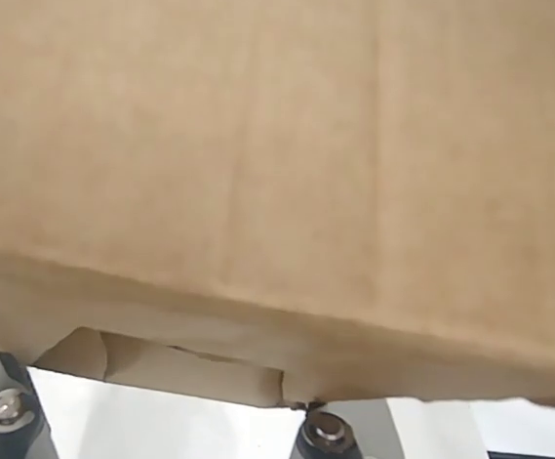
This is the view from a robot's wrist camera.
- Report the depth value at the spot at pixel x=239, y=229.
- 4.6 cm
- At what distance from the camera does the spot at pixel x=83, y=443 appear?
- 23.2 cm
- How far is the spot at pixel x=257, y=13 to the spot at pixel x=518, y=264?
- 3.8 cm
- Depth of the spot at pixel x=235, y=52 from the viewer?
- 5.3 cm
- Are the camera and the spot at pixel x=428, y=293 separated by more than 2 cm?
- Yes
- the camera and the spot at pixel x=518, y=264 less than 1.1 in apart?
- No
